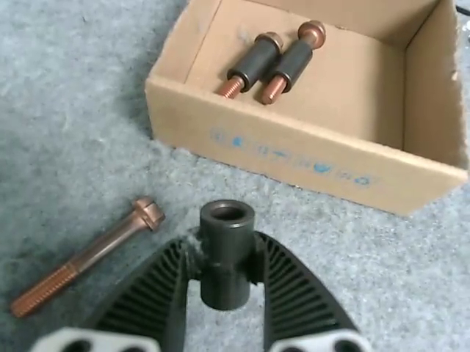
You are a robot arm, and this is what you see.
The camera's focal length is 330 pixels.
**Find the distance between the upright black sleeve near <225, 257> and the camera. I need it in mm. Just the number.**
109

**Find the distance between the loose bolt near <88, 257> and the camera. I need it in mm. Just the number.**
151

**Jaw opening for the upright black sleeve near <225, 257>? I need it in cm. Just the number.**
1.8

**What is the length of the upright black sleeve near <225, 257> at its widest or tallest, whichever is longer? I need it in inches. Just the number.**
1.5

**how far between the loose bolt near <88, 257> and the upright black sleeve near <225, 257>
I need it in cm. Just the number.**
7.8

